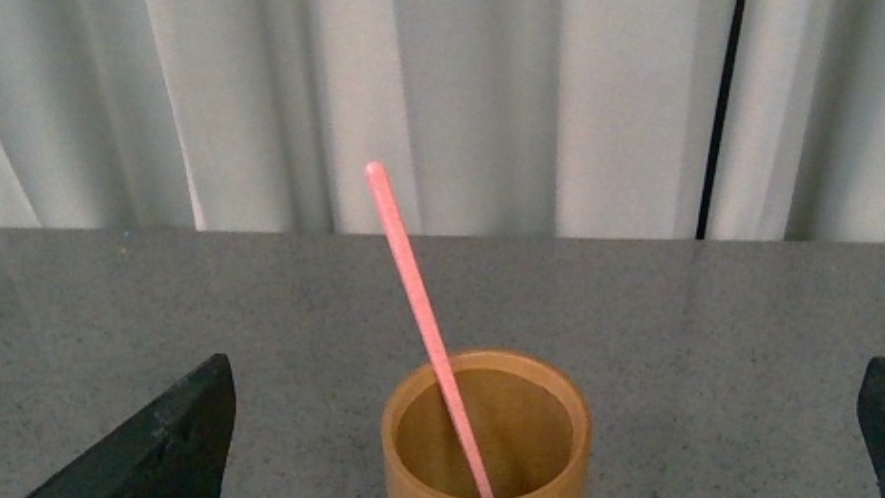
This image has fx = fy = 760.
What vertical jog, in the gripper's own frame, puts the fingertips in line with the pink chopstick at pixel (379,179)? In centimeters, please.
down by 7.0 cm

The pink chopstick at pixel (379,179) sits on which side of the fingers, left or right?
left

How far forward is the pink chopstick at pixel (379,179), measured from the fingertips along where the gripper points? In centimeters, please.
around 18.8 cm

